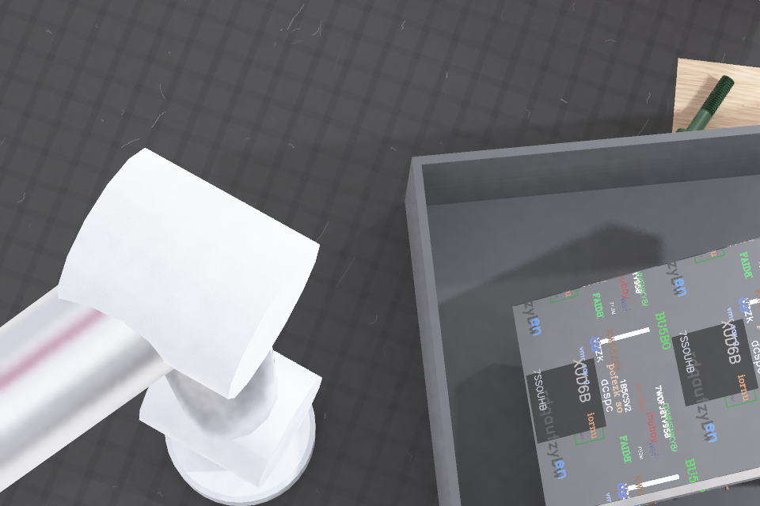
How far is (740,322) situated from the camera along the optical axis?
1.262 metres

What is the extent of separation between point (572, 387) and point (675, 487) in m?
0.105

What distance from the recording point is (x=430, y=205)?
1419 mm

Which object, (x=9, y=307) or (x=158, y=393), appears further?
(x=9, y=307)

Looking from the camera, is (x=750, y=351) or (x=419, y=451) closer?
(x=750, y=351)

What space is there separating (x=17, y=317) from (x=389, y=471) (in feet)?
1.838

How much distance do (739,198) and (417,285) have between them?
27.2 cm

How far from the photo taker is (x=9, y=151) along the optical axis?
4.674 ft

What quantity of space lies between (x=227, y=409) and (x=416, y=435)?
0.346 meters

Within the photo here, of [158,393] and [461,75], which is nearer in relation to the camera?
[158,393]

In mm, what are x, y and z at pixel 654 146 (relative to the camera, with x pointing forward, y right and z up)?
(1325, 202, 78)

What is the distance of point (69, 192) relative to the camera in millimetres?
1418

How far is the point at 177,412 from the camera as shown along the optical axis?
1.184 meters

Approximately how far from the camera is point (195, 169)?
1425 mm

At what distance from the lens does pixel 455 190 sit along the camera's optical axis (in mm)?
1386

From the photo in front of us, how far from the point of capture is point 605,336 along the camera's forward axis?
1299mm

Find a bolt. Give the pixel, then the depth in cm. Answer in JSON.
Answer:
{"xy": [710, 105], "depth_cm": 143.2}

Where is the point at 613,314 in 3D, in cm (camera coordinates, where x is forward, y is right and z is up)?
(130.2, 16.9, -4.4)
